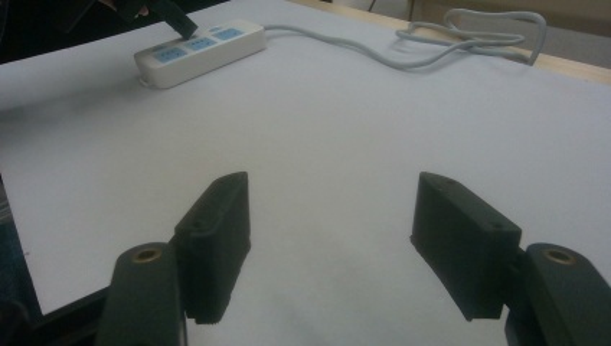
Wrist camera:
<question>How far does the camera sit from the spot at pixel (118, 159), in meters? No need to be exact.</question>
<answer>0.29 m</answer>
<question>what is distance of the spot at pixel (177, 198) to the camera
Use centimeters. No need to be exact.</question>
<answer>25 cm</answer>
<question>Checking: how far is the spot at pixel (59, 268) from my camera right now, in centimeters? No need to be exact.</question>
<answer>21 cm</answer>
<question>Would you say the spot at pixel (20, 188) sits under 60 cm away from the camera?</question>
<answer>yes</answer>
